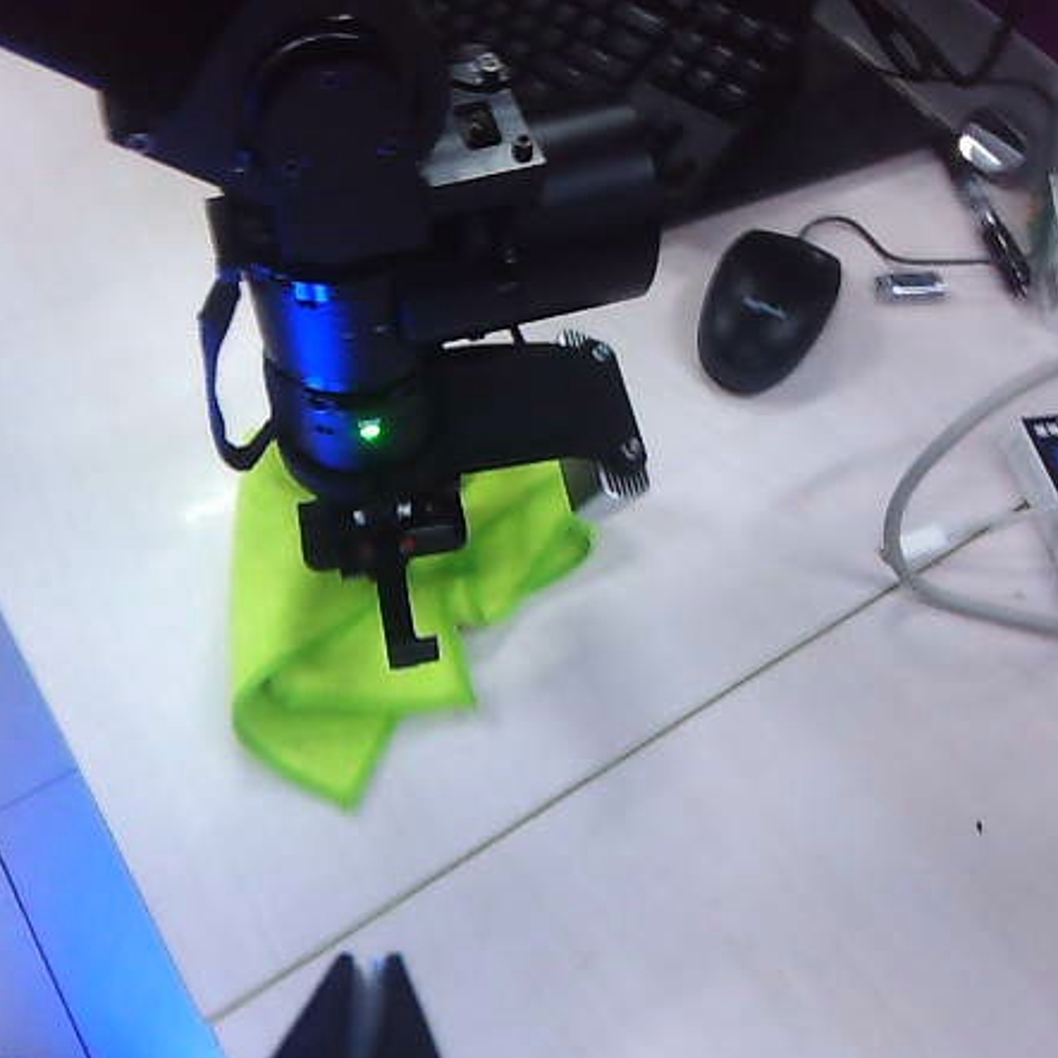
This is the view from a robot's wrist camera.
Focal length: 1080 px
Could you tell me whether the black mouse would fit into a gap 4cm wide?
no
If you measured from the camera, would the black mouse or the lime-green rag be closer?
lime-green rag
